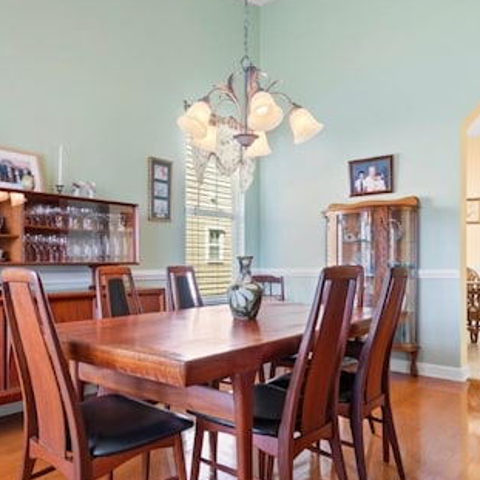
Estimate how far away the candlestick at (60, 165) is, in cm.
362.5
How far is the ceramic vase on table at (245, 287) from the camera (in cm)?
221.7
